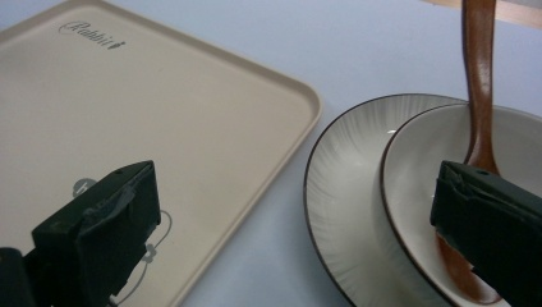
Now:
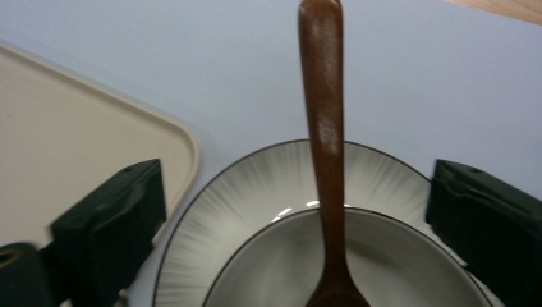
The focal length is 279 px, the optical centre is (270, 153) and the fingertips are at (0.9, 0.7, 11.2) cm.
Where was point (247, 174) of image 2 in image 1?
[368, 114]
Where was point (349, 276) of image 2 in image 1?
[492, 153]
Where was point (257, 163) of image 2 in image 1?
[377, 106]
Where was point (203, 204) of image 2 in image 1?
[335, 130]
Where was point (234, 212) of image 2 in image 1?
[353, 144]
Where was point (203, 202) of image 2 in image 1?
[335, 129]
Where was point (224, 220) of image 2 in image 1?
[346, 149]
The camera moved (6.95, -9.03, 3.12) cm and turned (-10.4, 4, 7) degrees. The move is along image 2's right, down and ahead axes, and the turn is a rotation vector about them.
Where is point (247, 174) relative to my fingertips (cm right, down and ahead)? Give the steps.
Match in image 1: (368, 114)
Lens distortion: small
Corrected for the turn = (368, 114) rotated by (10.4, -4, -7) degrees = (342, 51)
Disparity in y = 51 - 174 = -123 px
Pixels from centre = 51 - 153 = -102 px
Depth = (focal length · move down - pixels from centre · move ahead) / disparity = (279 · (-9.03) - (-102) · 3.12) / (-123) = (-2519.37 - (-318.24)) / (-123) = -2201.13 / (-123) = 17.9 cm
Right of the camera = (x - centre x) · depth / focal length = (247 - 270) · 17.9 / 279 = -1.5 cm
Down from the camera = (y - centre y) · depth / focal length = (174 - 153) · 17.9 / 279 = 1.3 cm
Offset = (right, down, depth) - fingertips = (-1.5, 1.3, 17.9) - (0.9, 0.7, 11.2) = (-2.4, 0.6, 6.7) cm
Between the fingers? no
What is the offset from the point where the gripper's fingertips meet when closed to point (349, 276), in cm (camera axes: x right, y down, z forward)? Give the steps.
Match in image 1: (492, 153)
Lens distortion: small
Corrected for the turn = (492, 153) rotated by (10.4, -4, -7) degrees = (462, 78)
Disparity in y = 78 - 276 = -198 px
Pixels from centre = 78 - 153 = -75 px
Depth = (focal length · move down - pixels from centre · move ahead) / disparity = (279 · (-9.03) - (-75) · 3.12) / (-198) = (-2519.37 - (-234)) / (-198) = -2285.37 / (-198) = 11.5 cm
Right of the camera = (x - centre x) · depth / focal length = (349 - 270) · 11.5 / 279 = 3.3 cm
Down from the camera = (y - centre y) · depth / focal length = (276 - 153) · 11.5 / 279 = 5.1 cm
Offset = (right, down, depth) - fingertips = (3.3, 5.1, 11.5) - (0.9, 0.7, 11.2) = (2.4, 4.4, 0.3) cm
Between the fingers? no
